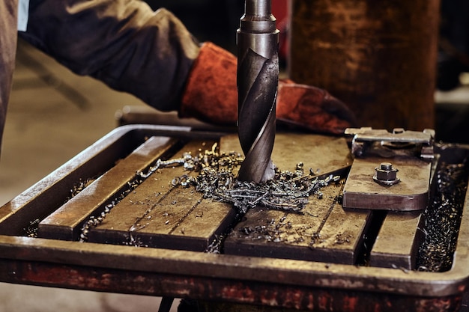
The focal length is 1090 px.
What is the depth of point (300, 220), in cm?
119.9
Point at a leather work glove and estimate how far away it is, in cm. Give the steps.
Position in the image: (290, 98)
Endpoints: (188, 81), (354, 119)
Span in the image = sqrt((354 - 188)**2 + (119 - 81)**2) = 170 px
True span ~ 24.0 cm
Distance from the camera = focal length * true span / span in the image = 1090 * 24.0 / 170 = 153.9 cm
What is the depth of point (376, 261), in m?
1.112
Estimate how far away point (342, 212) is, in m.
1.216
